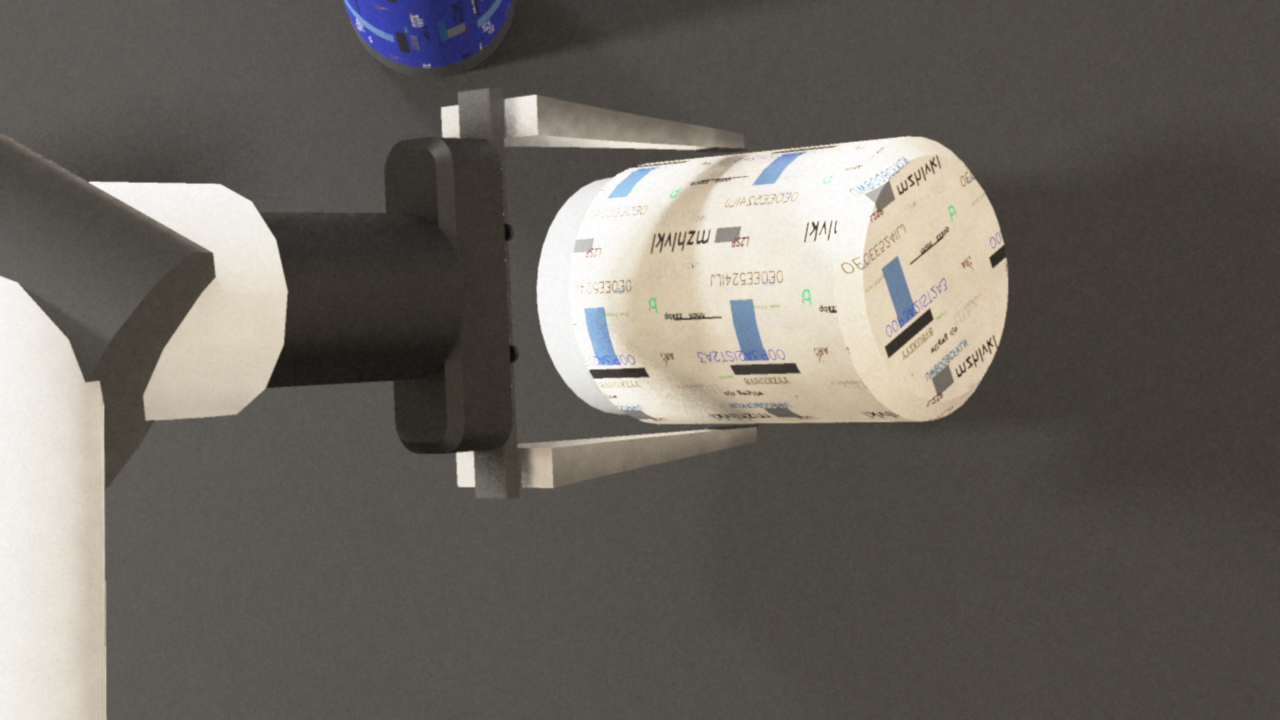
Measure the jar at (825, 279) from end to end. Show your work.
Real span ≈ 15.1 cm
Endpoints: (537, 283), (1007, 278)
Apparent span = √((1007 − 537)² + (283 − 278)²) = 470 px
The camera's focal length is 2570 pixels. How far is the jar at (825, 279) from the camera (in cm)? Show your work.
Depth = focal length × real span / apparent span = 2570 × 15.1 / 470 = 82.6 cm
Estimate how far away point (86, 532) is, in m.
0.523
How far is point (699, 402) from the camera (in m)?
0.807
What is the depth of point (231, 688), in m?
0.916
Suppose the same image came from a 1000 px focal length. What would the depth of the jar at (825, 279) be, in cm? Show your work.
Depth = focal length × real span / apparent span = 1000 × 15.1 / 470 = 32.1 cm
